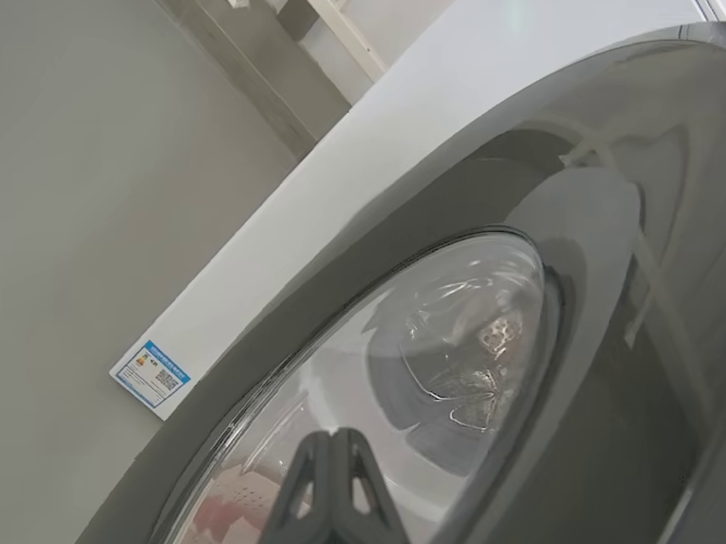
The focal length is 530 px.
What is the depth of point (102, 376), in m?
0.66
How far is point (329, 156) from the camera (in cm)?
42.7
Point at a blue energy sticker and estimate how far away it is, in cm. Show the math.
Pixel: (154, 378)
Edges: (131, 356), (170, 395)
Size in pixels = sqrt((170 - 131)^2 + (395 - 356)^2) = 55 px
Physical size: about 6.8 cm
Distance from the camera = focal length * physical size / size in pixels = 530 * 6.8 / 55 = 65.5 cm
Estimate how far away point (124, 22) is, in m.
0.87
